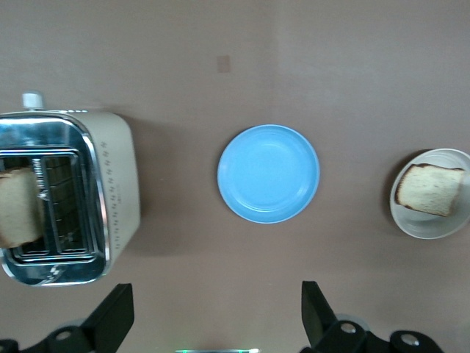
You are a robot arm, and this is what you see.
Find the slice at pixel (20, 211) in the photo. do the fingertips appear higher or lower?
lower
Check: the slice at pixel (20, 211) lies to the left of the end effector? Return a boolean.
true
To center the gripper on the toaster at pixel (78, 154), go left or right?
left
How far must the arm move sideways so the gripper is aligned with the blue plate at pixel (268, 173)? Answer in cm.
right 7.2 centimeters
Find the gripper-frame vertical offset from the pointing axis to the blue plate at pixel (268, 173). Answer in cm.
up 3.9 centimeters
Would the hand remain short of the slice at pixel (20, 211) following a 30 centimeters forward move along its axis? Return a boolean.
false
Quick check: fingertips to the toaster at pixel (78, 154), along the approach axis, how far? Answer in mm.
213 millimeters
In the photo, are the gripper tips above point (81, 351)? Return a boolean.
true
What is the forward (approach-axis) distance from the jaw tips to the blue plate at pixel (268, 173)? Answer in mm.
415 millimeters
